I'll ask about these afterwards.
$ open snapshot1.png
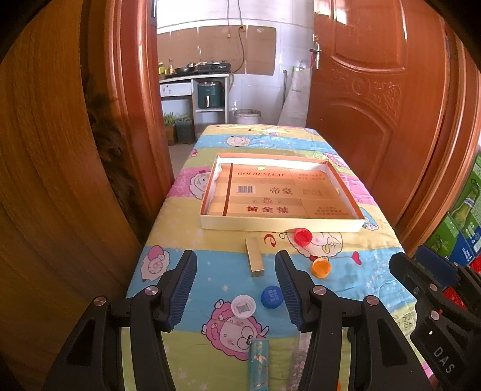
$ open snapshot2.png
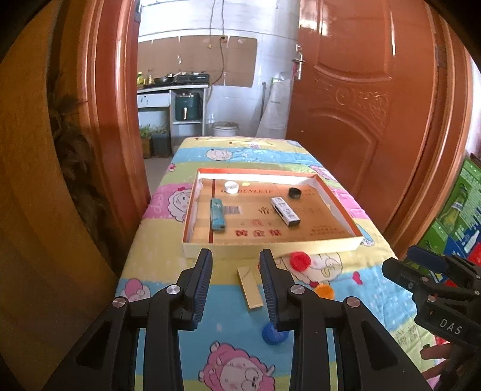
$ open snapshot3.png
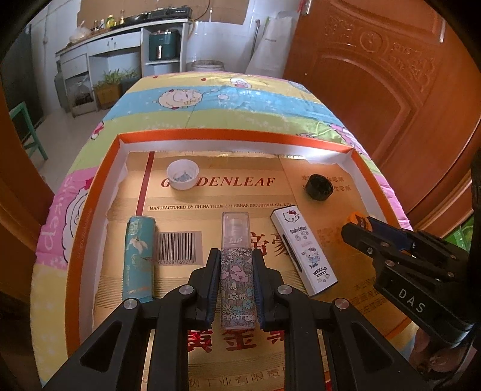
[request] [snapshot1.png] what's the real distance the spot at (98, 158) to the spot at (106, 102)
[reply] 9 cm
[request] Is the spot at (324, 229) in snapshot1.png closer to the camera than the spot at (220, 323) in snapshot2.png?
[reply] No
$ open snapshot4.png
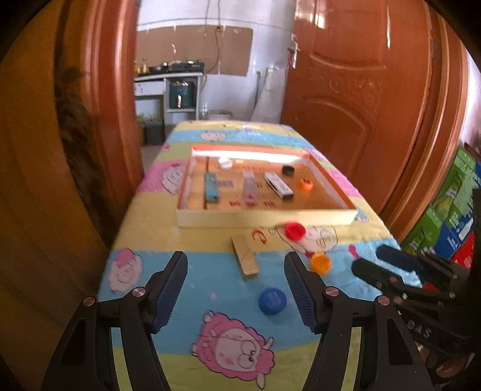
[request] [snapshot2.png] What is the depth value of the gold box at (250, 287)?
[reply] 21 cm
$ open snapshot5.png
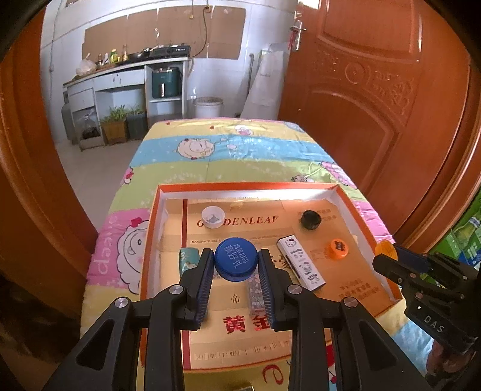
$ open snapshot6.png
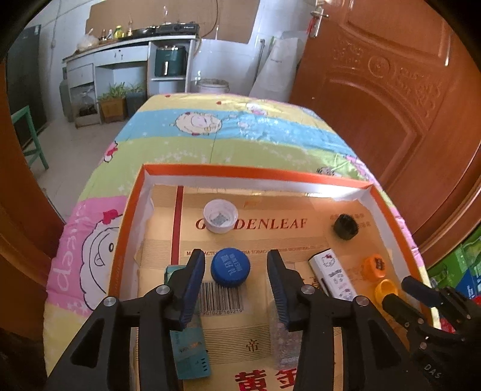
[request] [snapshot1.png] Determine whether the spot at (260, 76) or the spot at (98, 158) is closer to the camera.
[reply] The spot at (98, 158)
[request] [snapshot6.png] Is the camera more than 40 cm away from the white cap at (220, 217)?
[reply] No
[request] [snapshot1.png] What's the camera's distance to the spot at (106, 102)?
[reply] 19 cm
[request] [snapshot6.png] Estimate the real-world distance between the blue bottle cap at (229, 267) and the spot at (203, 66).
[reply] 197 cm
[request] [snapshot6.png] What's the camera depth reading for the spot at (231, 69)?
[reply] 151 cm
